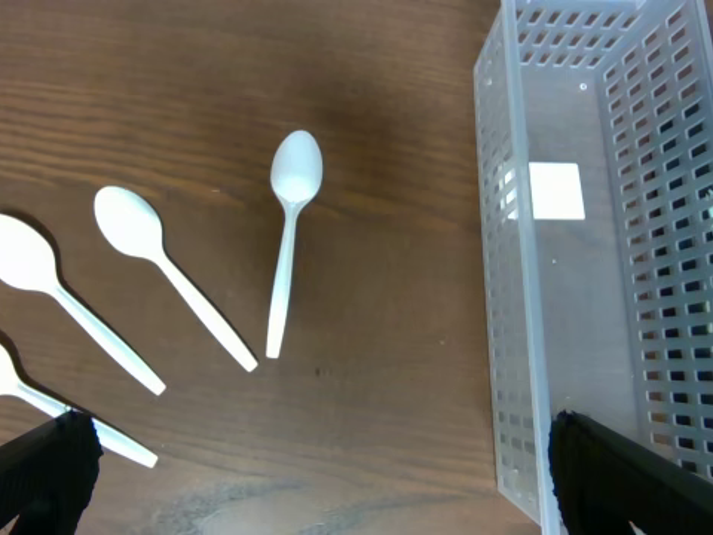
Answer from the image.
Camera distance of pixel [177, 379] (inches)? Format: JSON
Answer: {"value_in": 12}
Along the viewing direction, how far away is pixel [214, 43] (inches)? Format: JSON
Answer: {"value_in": 15}
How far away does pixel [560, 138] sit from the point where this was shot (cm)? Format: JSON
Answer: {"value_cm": 39}
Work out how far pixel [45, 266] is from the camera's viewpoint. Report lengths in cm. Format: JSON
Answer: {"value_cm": 31}
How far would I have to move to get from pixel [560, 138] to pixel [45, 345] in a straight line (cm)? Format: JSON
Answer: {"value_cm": 40}
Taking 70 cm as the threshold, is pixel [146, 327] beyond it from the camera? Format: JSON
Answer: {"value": false}
